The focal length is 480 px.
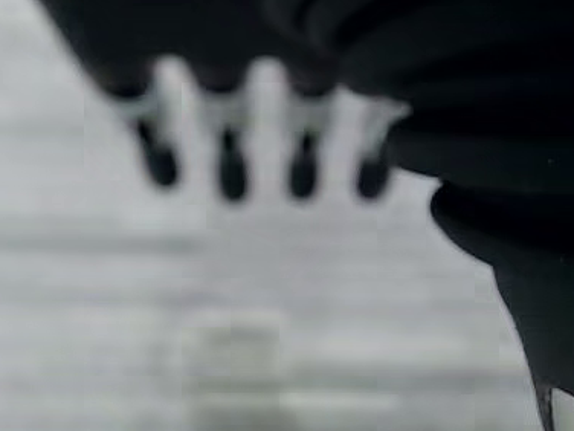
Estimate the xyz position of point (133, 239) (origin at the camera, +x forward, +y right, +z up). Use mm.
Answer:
(590, -189, -30)

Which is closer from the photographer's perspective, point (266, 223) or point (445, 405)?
point (445, 405)

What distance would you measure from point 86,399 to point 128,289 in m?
0.13

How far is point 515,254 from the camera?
0.298 ft

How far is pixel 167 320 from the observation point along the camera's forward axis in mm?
552

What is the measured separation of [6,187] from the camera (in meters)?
0.62

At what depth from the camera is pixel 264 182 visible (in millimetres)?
610

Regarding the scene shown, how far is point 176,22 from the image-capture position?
0.342 feet

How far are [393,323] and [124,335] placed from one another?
1.031 feet

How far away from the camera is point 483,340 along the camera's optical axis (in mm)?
533

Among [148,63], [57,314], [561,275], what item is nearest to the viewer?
[561,275]

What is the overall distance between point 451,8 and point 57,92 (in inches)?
26.63

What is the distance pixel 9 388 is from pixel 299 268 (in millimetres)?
361

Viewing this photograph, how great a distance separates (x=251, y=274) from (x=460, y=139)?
48.1cm

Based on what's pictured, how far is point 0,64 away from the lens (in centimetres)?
68.9

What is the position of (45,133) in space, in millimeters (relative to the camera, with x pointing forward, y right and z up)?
(648, -315, 104)

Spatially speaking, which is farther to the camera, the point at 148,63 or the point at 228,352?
the point at 228,352

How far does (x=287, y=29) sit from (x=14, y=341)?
58.3 centimetres

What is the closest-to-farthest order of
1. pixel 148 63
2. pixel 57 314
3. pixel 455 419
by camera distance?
1. pixel 148 63
2. pixel 455 419
3. pixel 57 314

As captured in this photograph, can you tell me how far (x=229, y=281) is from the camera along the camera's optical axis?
0.57 metres

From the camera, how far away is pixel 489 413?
50.3cm

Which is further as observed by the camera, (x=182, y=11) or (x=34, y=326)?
(x=34, y=326)

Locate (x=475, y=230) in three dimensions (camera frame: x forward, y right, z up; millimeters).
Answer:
(97, 38, -3)
